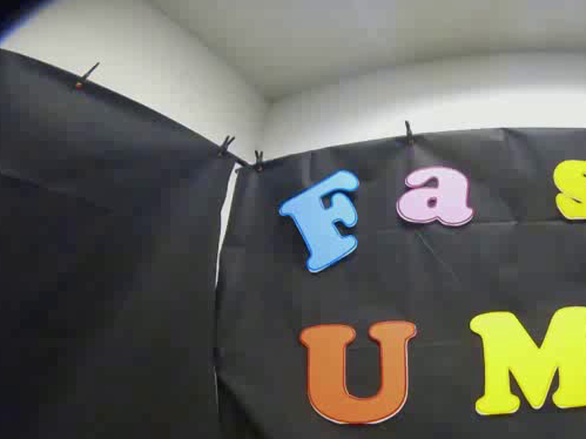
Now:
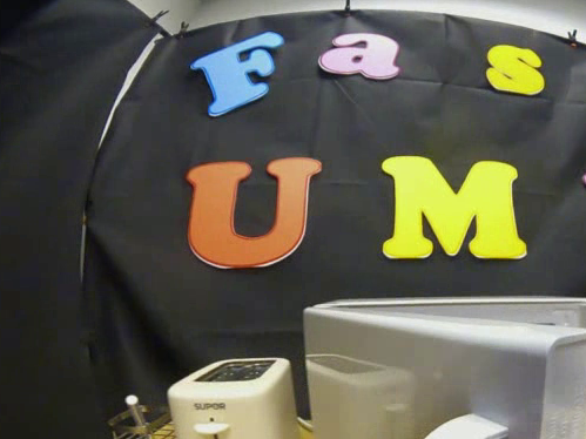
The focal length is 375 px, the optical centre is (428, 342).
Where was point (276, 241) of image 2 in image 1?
[384, 401]
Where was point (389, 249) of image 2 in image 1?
[481, 407]
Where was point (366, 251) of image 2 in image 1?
[462, 409]
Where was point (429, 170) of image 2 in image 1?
[513, 326]
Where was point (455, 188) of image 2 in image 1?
[538, 342]
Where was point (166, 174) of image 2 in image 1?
[280, 329]
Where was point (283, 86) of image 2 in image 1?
[370, 238]
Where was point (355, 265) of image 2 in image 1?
[453, 421]
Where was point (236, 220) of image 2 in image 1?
[348, 381]
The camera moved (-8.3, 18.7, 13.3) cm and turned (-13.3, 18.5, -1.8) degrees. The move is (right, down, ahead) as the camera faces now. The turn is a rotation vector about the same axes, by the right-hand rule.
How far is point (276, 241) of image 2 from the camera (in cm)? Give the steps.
In image 1: (384, 401)
Lens distortion: too large to triangulate
Depth by eye ≈ 72.7 cm
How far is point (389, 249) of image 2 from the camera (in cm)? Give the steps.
In image 1: (481, 407)
Lens distortion: too large to triangulate
Depth by eye ≈ 80.5 cm
